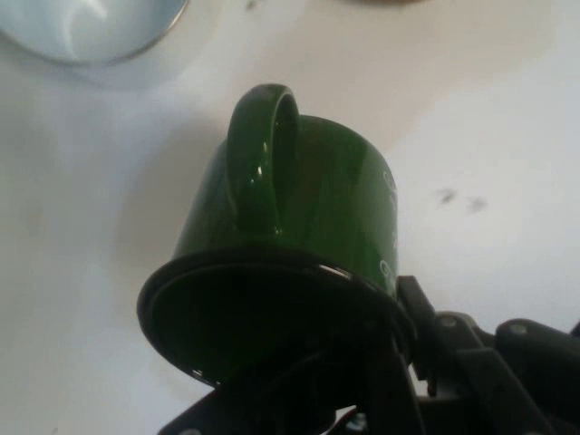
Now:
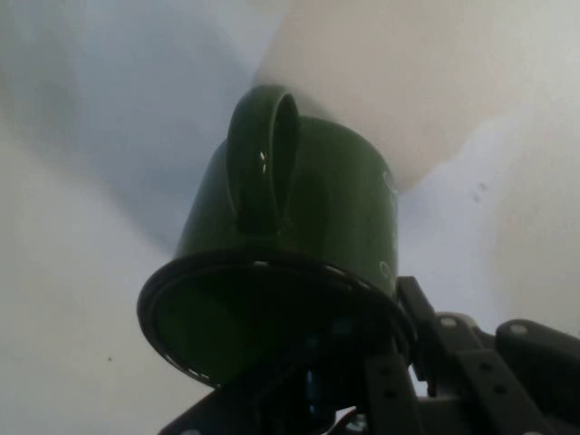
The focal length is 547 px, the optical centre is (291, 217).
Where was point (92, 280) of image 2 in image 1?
[64, 345]
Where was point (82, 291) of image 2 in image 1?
[53, 355]
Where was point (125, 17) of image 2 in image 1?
[133, 140]
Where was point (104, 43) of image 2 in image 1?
[114, 156]
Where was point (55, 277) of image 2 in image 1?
[32, 342]
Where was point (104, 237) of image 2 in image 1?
[84, 305]
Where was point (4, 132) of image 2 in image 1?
[20, 216]
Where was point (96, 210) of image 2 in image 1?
[82, 281]
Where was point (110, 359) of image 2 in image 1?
[65, 423]
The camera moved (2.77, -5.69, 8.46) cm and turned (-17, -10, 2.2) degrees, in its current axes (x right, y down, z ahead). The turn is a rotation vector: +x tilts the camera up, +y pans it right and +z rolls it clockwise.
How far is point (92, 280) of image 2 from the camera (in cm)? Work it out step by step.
Match in image 1: (64, 345)
Lens distortion: small
Without the rotation = (64, 345) rotated by (17, 10, -2.2) degrees = (176, 184)
Disparity in y = 184 - 280 = -96 px
Pixels from centre = 184 - 217 = -33 px
Depth = (focal length · move down - pixels from centre · move ahead) / disparity = (547 · (-5.69) - (-33) · 8.46) / (-96) = (-3112.43 - (-279.18)) / (-96) = -2833.25 / (-96) = 29.5 cm
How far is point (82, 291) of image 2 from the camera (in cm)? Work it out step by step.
Match in image 1: (53, 355)
Lens distortion: small
Without the rotation = (53, 355) rotated by (17, 10, -2.2) degrees = (167, 193)
Disparity in y = 193 - 291 = -98 px
Pixels from centre = 193 - 217 = -24 px
Depth = (focal length · move down - pixels from centre · move ahead) / disparity = (547 · (-5.69) - (-24) · 8.46) / (-98) = (-3112.43 - (-203.04)) / (-98) = -2909.39 / (-98) = 29.7 cm
